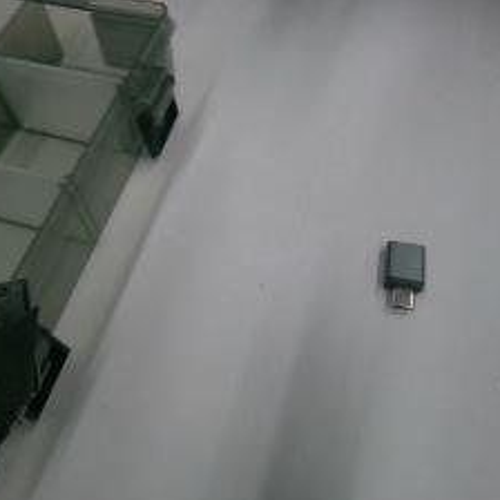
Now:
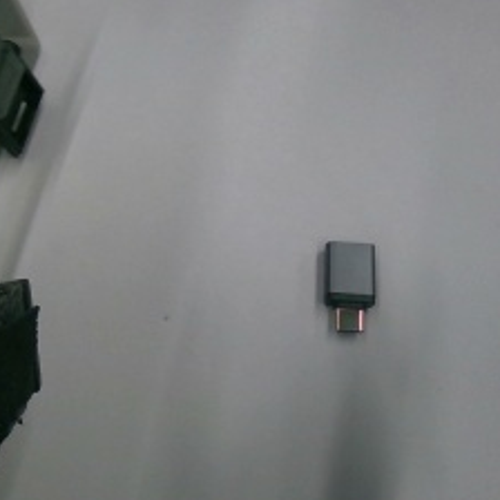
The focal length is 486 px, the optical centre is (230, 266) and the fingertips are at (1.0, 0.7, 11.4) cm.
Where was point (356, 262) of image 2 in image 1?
[410, 257]
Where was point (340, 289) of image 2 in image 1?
[397, 274]
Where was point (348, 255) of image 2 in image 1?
[404, 251]
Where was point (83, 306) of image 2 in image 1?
[197, 272]
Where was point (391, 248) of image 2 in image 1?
[437, 250]
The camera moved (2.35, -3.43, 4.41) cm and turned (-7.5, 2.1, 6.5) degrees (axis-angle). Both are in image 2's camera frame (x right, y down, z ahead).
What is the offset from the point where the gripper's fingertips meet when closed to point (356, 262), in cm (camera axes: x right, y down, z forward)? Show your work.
Match in image 1: (410, 257)
Lens distortion: small
Without the rotation = (410, 257) rotated by (7.5, -2.1, -6.5) degrees = (387, 174)
Parallax in y = 174 − 262 = -88 px
Pixels from centre = 174 − 266 = -92 px
Depth = (focal length × move down − pixels from centre × move ahead) / parallax = (486 × (-3.43) − (-92) × 4.41) / (-88) = (-1666.98 − (-405.72)) / (-88) = -1261.26 / (-88) = 14.3 cm
Right of the camera = (x − centre x) × depth / focal length = (356 − 230) × 14.3 / 486 = 3.7 cm
Down from the camera = (y − centre y) × depth / focal length = (262 − 266) × 14.3 / 486 = -0.1 cm
Offset = (right, down, depth) − fingertips = (3.7, -0.1, 14.3) − (1.0, 0.7, 11.4) = (2.7, -0.8, 2.9) cm
Would the fingertips close on that exact spot? no
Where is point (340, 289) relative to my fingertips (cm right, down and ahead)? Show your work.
Match in image 1: (397, 274)
Lens distortion: small
Without the rotation = (397, 274) rotated by (7.5, -2.1, -6.5) degrees = (375, 193)
Parallax in y = 193 − 289 = -96 px
Pixels from centre = 193 − 266 = -73 px
Depth = (focal length × move down − pixels from centre × move ahead) / parallax = (486 × (-3.43) − (-73) × 4.41) / (-96) = (-1666.98 − (-321.93)) / (-96) = -1345.05 / (-96) = 14.0 cm
Right of the camera = (x − centre x) × depth / focal length = (340 − 230) × 14.0 / 486 = 3.2 cm
Down from the camera = (y − centre y) × depth / focal length = (289 − 266) × 14.0 / 486 = 0.7 cm
Offset = (right, down, depth) − fingertips = (3.2, 0.7, 14.0) − (1.0, 0.7, 11.4) = (2.2, 0.0, 2.6) cm
Would the fingertips close on that exact spot? no
